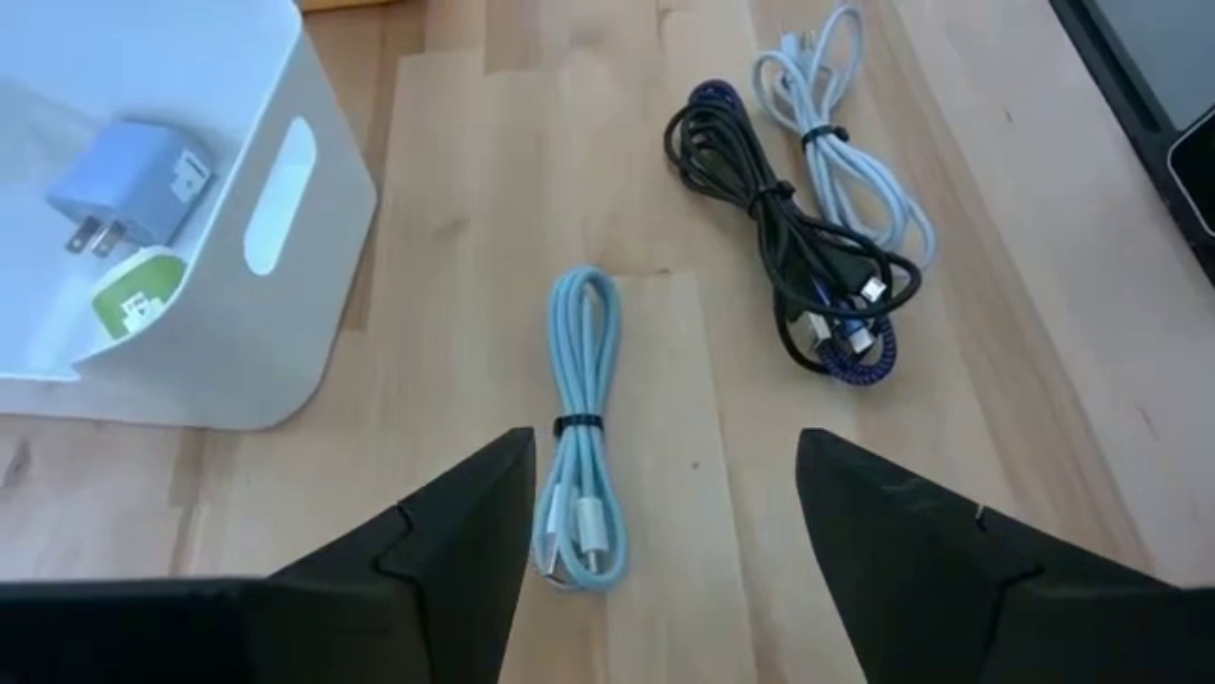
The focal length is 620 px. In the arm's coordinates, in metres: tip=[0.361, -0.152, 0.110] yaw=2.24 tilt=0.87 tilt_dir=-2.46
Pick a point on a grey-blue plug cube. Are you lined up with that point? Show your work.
Grey-blue plug cube: at (130, 181)
Where the gripper would land, going straight down: (650, 567)
Error right in the image: about -0.205 m
Error up in the image: about 0.142 m
Image right, in the arm's axes = (cos(yaw), sin(yaw)) = (cos(2.24), sin(2.24)) = (-0.620, 0.784)
Image up, in the arm's axes = (-sin(yaw), cos(yaw)) = (-0.784, -0.620)
Move = error right * image right + error up * image up = -0.205 * (-0.620, 0.784) + 0.142 * (-0.784, -0.620) = (0.016, -0.249) m
New position = tip + move = (0.361, -0.152) + (0.016, -0.249) = (0.377, -0.401) m
Length of the move = sqrt(0.016^2 + (-0.249)^2) = 0.250 m
Lined up (within 0.02 m)? 0.250 >= 0.02, so no
